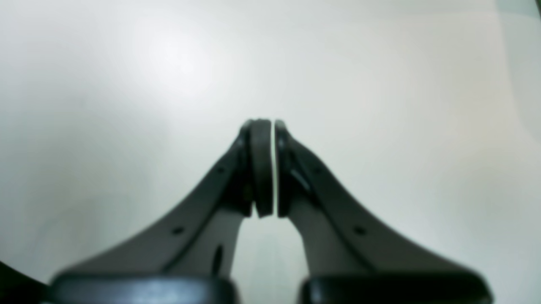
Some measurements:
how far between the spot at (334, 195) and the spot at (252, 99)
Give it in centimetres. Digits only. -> 15.5
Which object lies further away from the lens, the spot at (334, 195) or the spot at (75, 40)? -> spot at (75, 40)
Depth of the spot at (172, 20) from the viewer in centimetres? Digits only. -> 21.5
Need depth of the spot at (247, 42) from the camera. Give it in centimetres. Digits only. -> 21.8
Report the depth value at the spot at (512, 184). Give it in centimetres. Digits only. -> 21.7
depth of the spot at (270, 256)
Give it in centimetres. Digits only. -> 18.5
